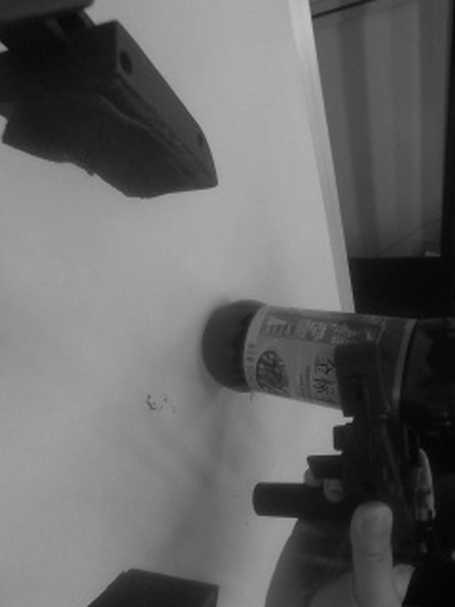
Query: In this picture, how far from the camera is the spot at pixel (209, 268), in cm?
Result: 28.8 cm.
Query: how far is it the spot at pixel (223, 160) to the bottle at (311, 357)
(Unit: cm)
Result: 14.8 cm.
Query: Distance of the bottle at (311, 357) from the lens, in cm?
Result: 24.1 cm.
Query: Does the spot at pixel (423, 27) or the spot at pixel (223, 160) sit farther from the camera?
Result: The spot at pixel (423, 27).
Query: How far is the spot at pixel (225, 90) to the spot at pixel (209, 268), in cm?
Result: 11.9 cm.
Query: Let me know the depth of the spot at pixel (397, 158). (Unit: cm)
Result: 157.0 cm.
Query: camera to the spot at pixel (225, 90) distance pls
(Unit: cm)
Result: 28.8 cm.
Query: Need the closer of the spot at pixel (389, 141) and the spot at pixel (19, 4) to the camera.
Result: The spot at pixel (19, 4).
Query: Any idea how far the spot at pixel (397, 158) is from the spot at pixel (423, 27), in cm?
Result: 41.3 cm.
